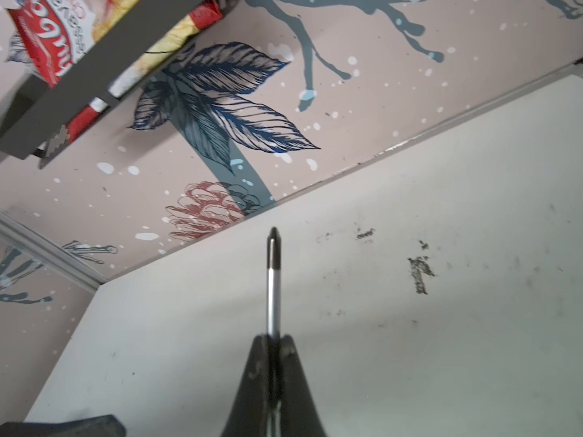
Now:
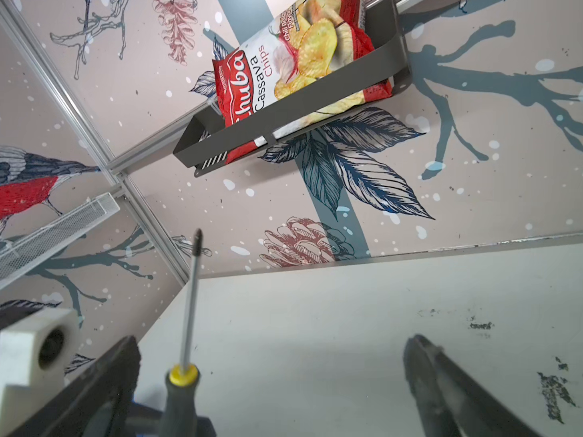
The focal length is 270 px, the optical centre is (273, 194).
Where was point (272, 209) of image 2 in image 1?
[166, 182]
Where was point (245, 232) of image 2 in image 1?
[145, 215]
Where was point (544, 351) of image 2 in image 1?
[411, 238]
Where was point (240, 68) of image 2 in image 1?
[43, 13]
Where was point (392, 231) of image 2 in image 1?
[287, 171]
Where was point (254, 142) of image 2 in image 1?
[92, 107]
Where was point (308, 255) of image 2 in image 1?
[218, 218]
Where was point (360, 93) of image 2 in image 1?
[188, 19]
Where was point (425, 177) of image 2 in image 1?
[302, 108]
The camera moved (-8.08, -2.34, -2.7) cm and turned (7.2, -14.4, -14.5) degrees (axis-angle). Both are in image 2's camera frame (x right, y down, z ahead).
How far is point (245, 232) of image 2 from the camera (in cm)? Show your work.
Match in image 1: (145, 215)
Lens distortion: small
Without the rotation = (145, 215) rotated by (-7.2, 14.4, 14.5) degrees = (214, 224)
Parallax in x = 214 - 245 = -31 px
Pixels from centre = 214 - 273 = -59 px
Depth = (focal length × move right - pixels from centre × move ahead) / parallax = (270 × (-8.08) - (-59) × (-2.7)) / (-31) = (-2181.6 - 159.3) / (-31) = -2340.9 / (-31) = 75.5 cm
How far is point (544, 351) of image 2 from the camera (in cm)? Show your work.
Match in image 1: (411, 238)
Lens distortion: small, but non-square pixels can throw off triangulation
Depth ≈ 31.6 cm
